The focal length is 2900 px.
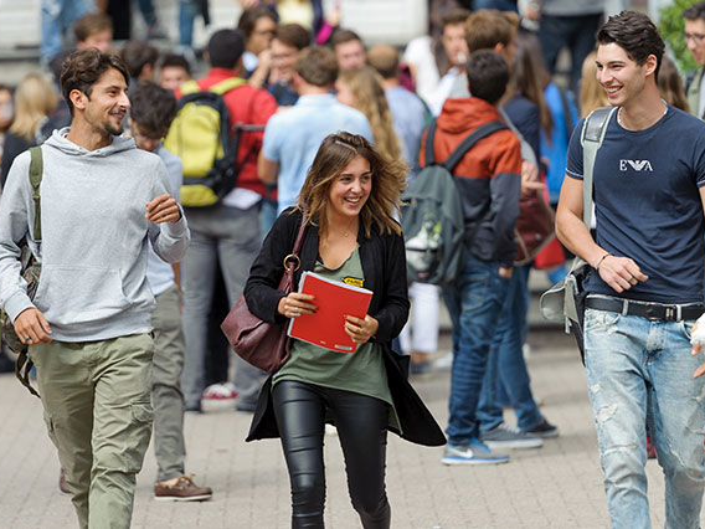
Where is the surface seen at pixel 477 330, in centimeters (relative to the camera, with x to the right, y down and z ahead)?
(63, 34, 1470)

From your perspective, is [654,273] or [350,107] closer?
[654,273]

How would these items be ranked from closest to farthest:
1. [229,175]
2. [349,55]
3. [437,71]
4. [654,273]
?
[654,273], [229,175], [349,55], [437,71]

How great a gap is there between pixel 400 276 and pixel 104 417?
3.82 ft

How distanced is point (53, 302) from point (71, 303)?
0.06 metres

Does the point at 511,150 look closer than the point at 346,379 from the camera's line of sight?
No

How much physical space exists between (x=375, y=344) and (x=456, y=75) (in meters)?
10.4

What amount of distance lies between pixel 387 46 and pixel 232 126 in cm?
366

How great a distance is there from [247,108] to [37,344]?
7.22 metres

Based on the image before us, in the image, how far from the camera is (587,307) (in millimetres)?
10139

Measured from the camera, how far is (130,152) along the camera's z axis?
10502 mm

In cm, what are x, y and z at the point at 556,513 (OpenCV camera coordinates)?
(91, 111, 1294)

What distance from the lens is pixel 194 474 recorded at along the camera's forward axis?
14197 millimetres

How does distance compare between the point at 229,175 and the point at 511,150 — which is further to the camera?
the point at 229,175

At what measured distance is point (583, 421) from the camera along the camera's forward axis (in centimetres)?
1701

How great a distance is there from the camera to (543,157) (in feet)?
59.7

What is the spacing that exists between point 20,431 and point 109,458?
7191 mm

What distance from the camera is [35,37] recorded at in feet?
98.5

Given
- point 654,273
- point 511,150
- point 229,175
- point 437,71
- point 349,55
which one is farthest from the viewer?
point 437,71

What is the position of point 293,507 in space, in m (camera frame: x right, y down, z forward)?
(-0.20, 0.82, 9.88)

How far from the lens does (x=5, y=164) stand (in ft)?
63.0

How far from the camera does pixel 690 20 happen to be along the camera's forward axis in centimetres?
1522

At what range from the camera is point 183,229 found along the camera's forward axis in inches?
417
